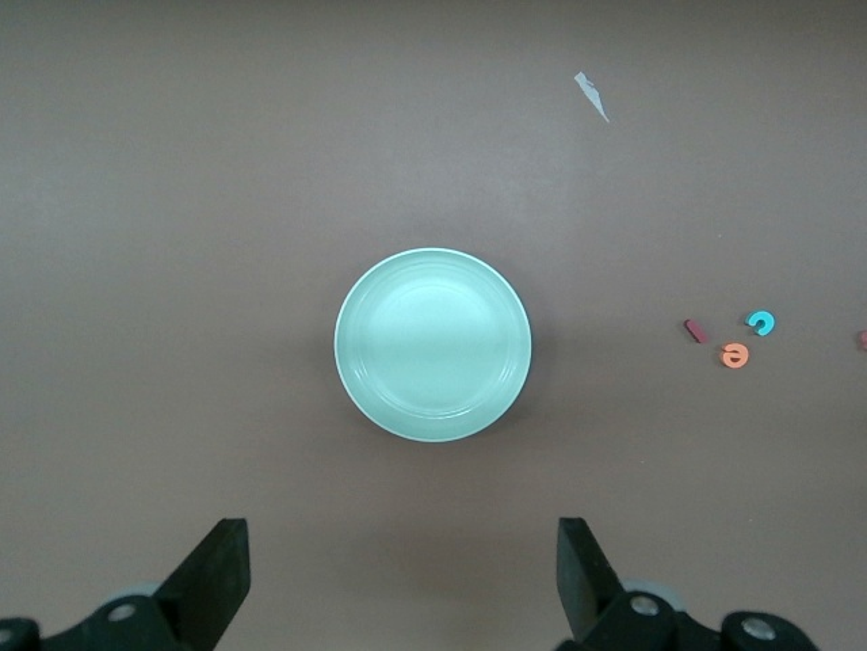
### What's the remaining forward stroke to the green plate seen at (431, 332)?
382 millimeters

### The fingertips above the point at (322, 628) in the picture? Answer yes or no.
yes

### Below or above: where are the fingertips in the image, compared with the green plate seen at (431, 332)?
below

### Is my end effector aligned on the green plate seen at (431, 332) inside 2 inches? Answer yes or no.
yes

